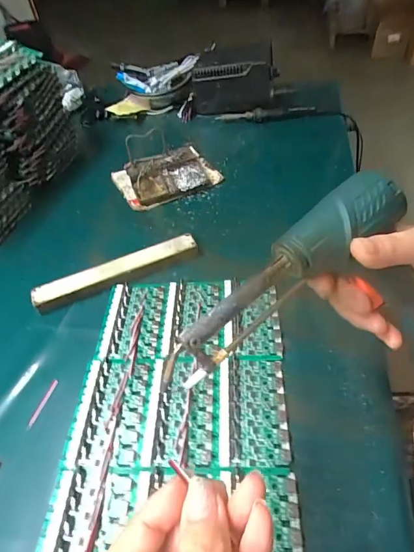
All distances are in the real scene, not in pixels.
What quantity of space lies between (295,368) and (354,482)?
103 millimetres

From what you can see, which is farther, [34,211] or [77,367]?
[34,211]

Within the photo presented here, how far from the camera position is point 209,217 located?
526 mm

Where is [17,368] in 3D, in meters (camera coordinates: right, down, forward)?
(-0.193, 0.095, 0.382)

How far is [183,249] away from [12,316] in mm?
212

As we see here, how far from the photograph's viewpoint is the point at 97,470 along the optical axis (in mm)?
305

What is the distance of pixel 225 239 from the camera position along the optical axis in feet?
1.627

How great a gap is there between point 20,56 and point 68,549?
1.907 ft

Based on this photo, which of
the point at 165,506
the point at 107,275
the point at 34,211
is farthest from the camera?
the point at 34,211

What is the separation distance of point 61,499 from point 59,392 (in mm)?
100

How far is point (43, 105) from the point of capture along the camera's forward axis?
56.8cm

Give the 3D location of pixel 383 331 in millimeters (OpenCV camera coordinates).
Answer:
(117, 37, 249)

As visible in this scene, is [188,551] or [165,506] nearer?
[188,551]

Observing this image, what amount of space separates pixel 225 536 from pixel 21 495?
0.746 feet

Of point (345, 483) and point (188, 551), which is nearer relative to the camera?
point (188, 551)

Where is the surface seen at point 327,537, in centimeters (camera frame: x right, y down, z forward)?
(8.5, 18.4, 26.5)

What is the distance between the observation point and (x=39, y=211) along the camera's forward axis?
1.894 feet

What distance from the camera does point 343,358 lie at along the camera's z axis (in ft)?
1.163

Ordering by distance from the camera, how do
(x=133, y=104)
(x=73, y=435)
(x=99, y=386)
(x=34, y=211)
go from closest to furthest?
1. (x=73, y=435)
2. (x=99, y=386)
3. (x=34, y=211)
4. (x=133, y=104)

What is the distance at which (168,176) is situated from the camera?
58.4 cm

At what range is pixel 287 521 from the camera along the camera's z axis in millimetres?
269

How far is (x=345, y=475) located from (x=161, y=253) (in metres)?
0.297

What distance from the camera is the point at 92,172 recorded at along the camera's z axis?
63.4 centimetres
